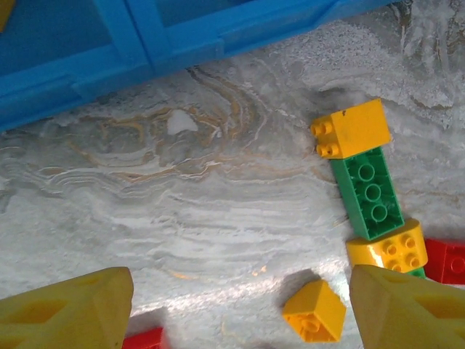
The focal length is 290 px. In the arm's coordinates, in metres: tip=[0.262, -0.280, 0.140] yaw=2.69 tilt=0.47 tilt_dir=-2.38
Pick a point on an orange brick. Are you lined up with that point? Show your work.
Orange brick: at (314, 310)
Spot straight below the gripper: (211, 220)
Error right in the image ≈ 0.069 m
Error up in the image ≈ -0.060 m
Image right, in the arm's axes = (cos(yaw), sin(yaw)) = (cos(2.69), sin(2.69)) = (-0.900, 0.436)
Image up, in the arm's axes = (-sin(yaw), cos(yaw)) = (-0.436, -0.900)
Move = error right · image right + error up · image up = 0.069 · (-0.900, 0.436) + (-0.060) · (-0.436, -0.900) = (-0.036, 0.084) m
New position = tip + move = (0.262, -0.280) + (-0.036, 0.084) = (0.226, -0.196) m
Length of the move = √((-0.036)² + 0.084²) = 0.091 m
Lined up (within 0.02 m)? 0.091 ≥ 0.02, so no
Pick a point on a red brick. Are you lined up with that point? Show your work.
Red brick: at (445, 262)
Spot straight below the gripper: (211, 220)
Error right in the image ≈ 0.183 m
Error up in the image ≈ -0.034 m
Image right, in the arm's axes = (cos(yaw), sin(yaw)) = (cos(2.69), sin(2.69)) = (-0.900, 0.436)
Image up, in the arm's axes = (-sin(yaw), cos(yaw)) = (-0.436, -0.900)
Move = error right · image right + error up · image up = 0.183 · (-0.900, 0.436) + (-0.034) · (-0.436, -0.900) = (-0.150, 0.110) m
New position = tip + move = (0.262, -0.280) + (-0.150, 0.110) = (0.112, -0.170) m
Length of the move = √((-0.150)² + 0.110²) = 0.186 m
Lined up (within 0.02 m)? 0.186 ≥ 0.02, so no
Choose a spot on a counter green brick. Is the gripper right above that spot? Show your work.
Counter green brick: at (368, 190)
Spot straight below the gripper: (211, 220)
Error right in the image ≈ 0.118 m
Error up in the image ≈ 0.023 m
Image right, in the arm's axes = (cos(yaw), sin(yaw)) = (cos(2.69), sin(2.69)) = (-0.900, 0.436)
Image up, in the arm's axes = (-sin(yaw), cos(yaw)) = (-0.436, -0.900)
Move = error right · image right + error up · image up = 0.118 · (-0.900, 0.436) + 0.023 · (-0.436, -0.900) = (-0.116, 0.031) m
New position = tip + move = (0.262, -0.280) + (-0.116, 0.031) = (0.146, -0.249) m
Length of the move = √((-0.116)² + 0.031²) = 0.120 m
Lined up (within 0.02 m)? 0.120 ≥ 0.02, so no
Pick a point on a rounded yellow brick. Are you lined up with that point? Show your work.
Rounded yellow brick: at (386, 249)
Spot straight below the gripper: (211, 220)
Error right in the image ≈ 0.129 m
Error up in the image ≈ -0.022 m
Image right, in the arm's axes = (cos(yaw), sin(yaw)) = (cos(2.69), sin(2.69)) = (-0.900, 0.436)
Image up, in the arm's axes = (-sin(yaw), cos(yaw)) = (-0.436, -0.900)
Move = error right · image right + error up · image up = 0.129 · (-0.900, 0.436) + (-0.022) · (-0.436, -0.900) = (-0.107, 0.076) m
New position = tip + move = (0.262, -0.280) + (-0.107, 0.076) = (0.155, -0.204) m
Length of the move = √((-0.107)² + 0.076²) = 0.131 m
Lined up (within 0.02 m)? 0.131 ≥ 0.02, so no
